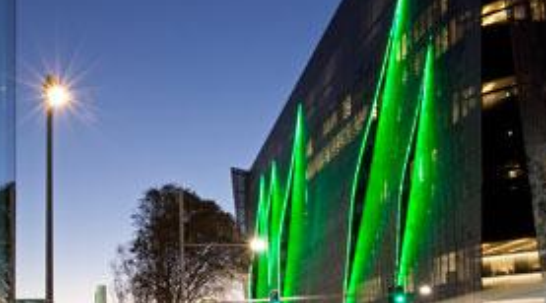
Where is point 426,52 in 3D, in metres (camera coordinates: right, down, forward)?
(8.87, -5.75, 61.35)

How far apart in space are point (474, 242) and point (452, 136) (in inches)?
265

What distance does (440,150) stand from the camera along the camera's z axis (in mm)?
58818

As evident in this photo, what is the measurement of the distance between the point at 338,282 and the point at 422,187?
2077 cm

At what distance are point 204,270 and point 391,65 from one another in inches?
799

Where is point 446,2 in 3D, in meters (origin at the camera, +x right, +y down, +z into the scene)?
(9.56, -8.22, 58.71)

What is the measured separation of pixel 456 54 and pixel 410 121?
26.3 ft

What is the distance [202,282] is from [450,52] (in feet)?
91.9

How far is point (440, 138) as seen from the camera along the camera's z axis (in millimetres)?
58887

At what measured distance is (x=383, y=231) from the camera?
6752 cm

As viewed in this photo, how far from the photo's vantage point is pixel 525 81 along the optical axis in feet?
175

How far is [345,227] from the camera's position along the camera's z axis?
78.4 m

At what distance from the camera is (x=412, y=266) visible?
6117 cm

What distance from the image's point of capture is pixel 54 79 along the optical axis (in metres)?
21.5

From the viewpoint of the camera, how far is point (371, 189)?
71274mm

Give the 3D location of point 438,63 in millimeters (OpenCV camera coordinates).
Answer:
(9202, -4881, 59138)

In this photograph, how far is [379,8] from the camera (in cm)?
7348
